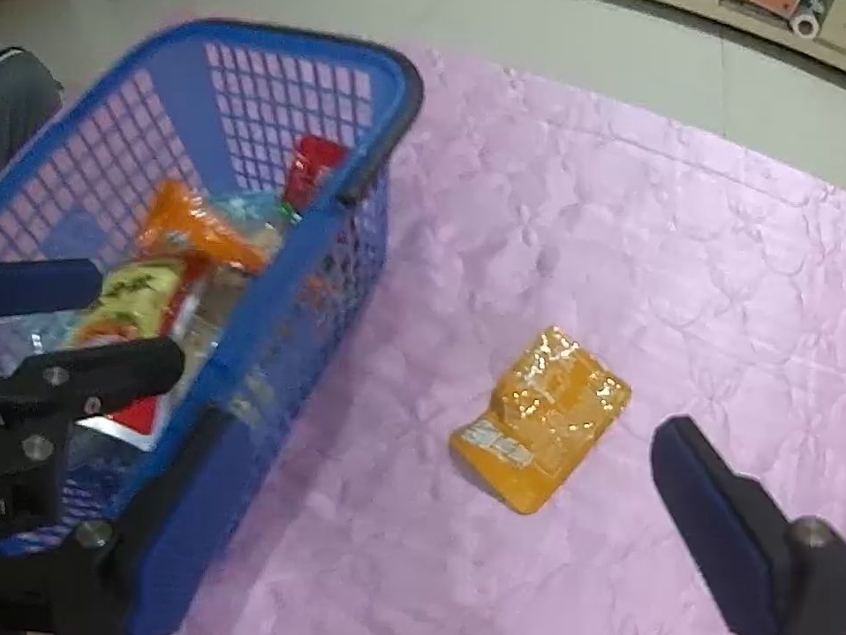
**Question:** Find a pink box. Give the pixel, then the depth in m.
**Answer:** I can't spot any pink box.

**Question:** Width of the orange packet at x=542, y=418 please. Report lengths in m.
**Answer:** Around 0.062 m across.

**Question:** Does the photo show a pink cloth? (Y/N)
**Answer:** Y

